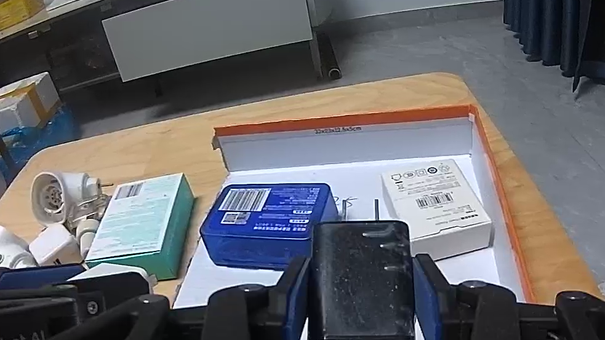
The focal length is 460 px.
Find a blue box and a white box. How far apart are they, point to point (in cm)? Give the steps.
Blue box: at (257, 226), depth ≈ 29.6 cm
White box: at (432, 198), depth ≈ 30.6 cm
Gap across the image ≈ 11.7 cm
Depth gap = 30.6 − 29.6 = 1.0 cm
Total distance = √(gap across the image² + depth gap²) = √(11.7² + 1.0²) = 11.7 cm
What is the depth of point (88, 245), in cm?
32.0
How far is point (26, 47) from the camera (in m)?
1.210
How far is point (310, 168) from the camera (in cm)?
39.7
